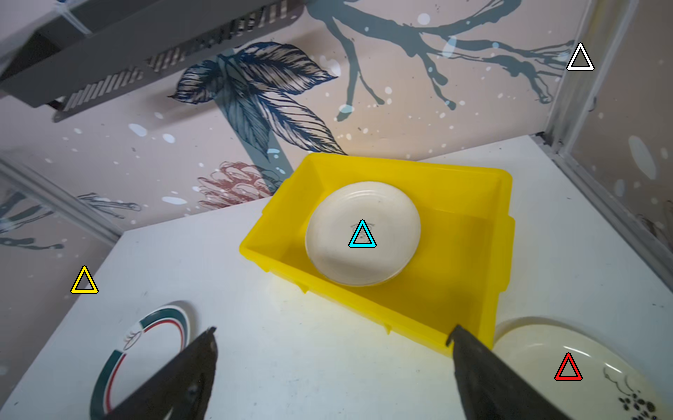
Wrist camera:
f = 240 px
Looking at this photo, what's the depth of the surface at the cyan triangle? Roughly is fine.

Roughly 42 cm.

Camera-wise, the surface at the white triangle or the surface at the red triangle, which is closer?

The nearer one is the surface at the red triangle.

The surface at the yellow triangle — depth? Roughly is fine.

Maybe 67 cm.

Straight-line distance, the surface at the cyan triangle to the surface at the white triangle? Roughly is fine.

They're about 45 cm apart.

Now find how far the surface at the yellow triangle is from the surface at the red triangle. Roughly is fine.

~105 cm

